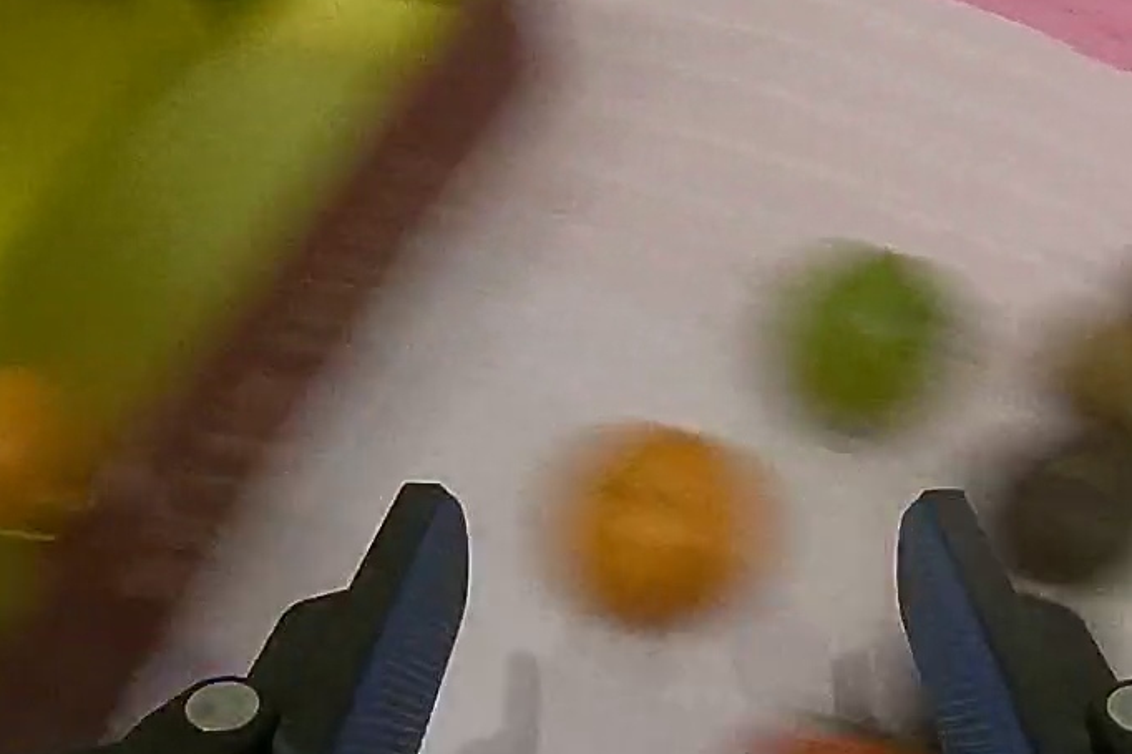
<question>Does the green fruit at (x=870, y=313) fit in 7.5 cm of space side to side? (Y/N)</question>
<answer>Y</answer>
